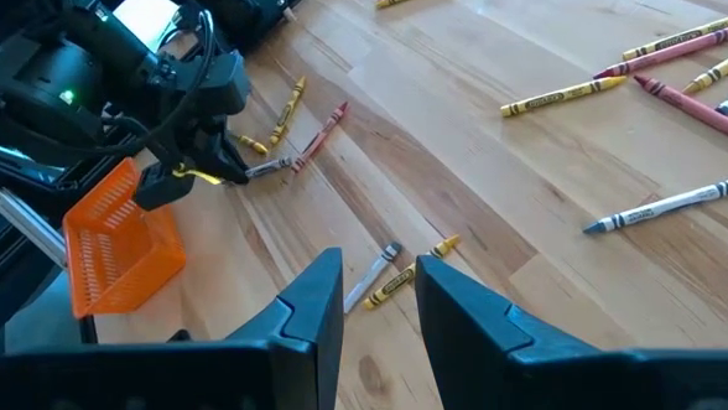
| end effector lateral offset to the pink crayon at <703, 42> | right by 24.4 centimetres |
| fingertip aim correction toward the red crayon at <692, 107> | right by 22.4 centimetres / up by 2.0 centimetres |
| the pink crayon at <703, 42> along-axis offset from the jaw tips | 21.5 centimetres |
